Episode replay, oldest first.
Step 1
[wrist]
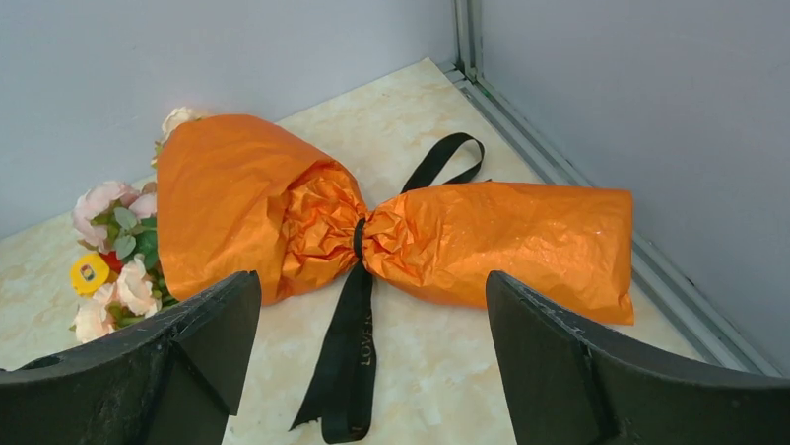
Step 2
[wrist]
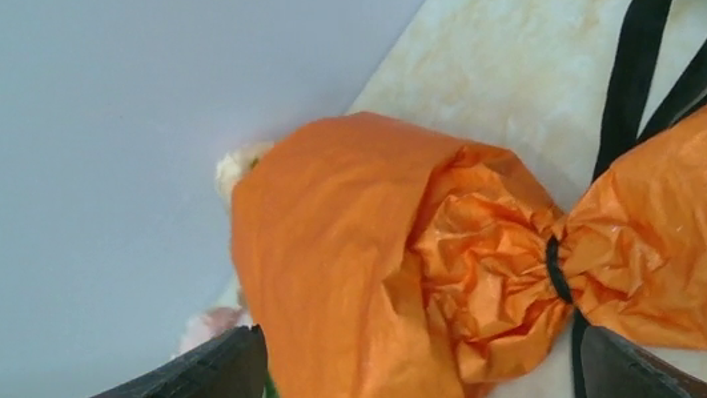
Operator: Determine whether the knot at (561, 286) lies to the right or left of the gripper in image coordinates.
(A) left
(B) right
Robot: B
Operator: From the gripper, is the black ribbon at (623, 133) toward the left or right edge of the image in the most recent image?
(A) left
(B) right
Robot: B
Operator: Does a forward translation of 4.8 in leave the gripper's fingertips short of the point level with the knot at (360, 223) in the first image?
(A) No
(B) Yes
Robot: B
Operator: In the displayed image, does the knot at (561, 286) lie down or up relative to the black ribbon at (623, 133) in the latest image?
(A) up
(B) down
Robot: B
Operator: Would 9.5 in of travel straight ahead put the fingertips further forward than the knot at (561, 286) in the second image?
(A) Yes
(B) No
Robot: A
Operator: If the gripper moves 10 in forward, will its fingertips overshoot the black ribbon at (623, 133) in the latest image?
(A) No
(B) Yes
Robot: B
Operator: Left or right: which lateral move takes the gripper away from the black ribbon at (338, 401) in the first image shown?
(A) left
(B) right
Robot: B
